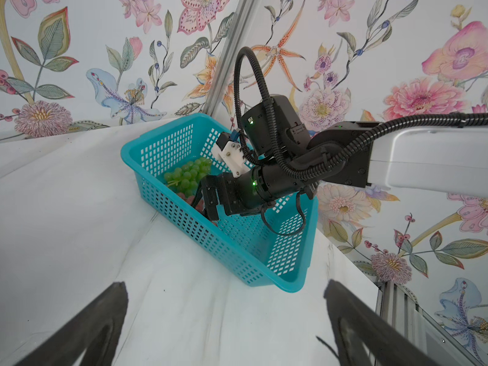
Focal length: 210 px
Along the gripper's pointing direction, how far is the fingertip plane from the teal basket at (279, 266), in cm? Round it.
20
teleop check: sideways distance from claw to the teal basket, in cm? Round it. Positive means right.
+9
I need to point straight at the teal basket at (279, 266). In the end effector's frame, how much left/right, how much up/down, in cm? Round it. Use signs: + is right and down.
(+9, +21)
